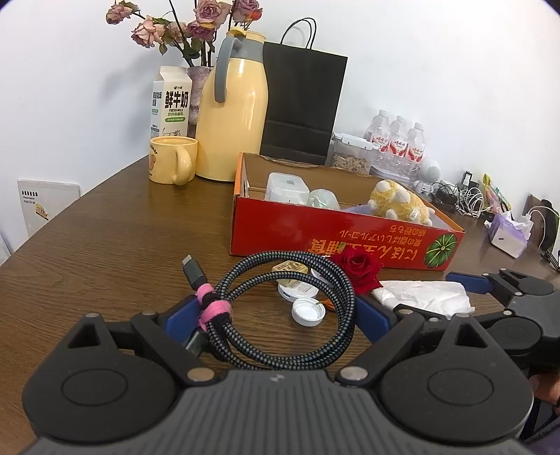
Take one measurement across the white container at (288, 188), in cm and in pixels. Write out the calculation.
True size ≈ 4.7 cm
Edge pixels: (266, 185), (309, 191)
Apparent size = √((309 − 266)² + (191 − 185)²) = 43 px
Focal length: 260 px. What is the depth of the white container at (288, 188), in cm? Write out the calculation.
Distance = focal length × true size ÷ apparent size = 260 × 4.7 ÷ 43 = 28.4 cm
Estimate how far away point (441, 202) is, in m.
0.742
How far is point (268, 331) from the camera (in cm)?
20.8
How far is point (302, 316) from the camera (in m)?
0.218
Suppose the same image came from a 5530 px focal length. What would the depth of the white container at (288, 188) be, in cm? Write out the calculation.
Distance = focal length × true size ÷ apparent size = 5530 × 4.7 ÷ 43 = 604.4 cm
